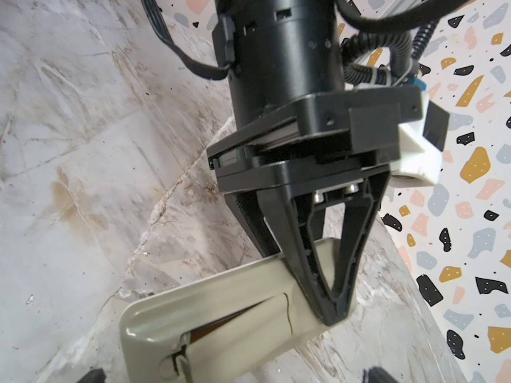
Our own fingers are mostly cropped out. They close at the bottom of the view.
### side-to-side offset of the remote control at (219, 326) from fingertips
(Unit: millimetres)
Left: 6 millimetres

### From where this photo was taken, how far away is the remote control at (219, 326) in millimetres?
124 millimetres

